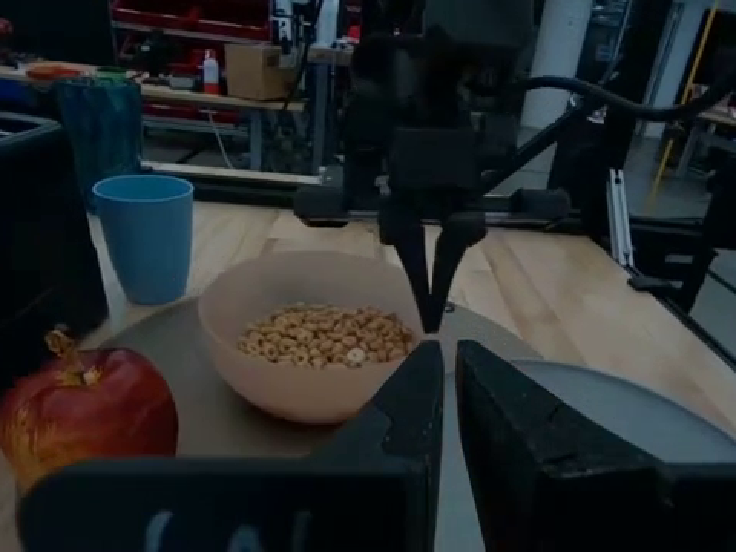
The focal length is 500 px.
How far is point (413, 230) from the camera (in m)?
0.331
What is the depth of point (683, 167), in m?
5.235
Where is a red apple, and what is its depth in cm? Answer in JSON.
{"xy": [89, 408], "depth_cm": 22.0}
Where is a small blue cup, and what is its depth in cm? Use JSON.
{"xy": [143, 201], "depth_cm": 39.9}
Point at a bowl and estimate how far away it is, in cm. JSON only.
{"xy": [307, 396], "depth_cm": 29.8}
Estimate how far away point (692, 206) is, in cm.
437.5
